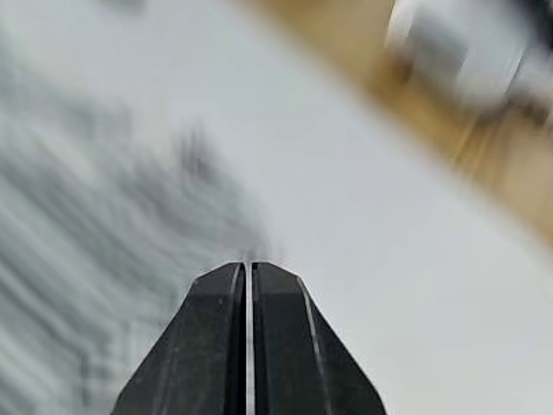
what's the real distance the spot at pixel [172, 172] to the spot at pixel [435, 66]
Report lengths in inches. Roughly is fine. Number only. 16
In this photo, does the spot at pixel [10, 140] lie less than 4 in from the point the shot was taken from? nope
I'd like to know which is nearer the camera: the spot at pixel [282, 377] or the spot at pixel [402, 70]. spot at pixel [282, 377]
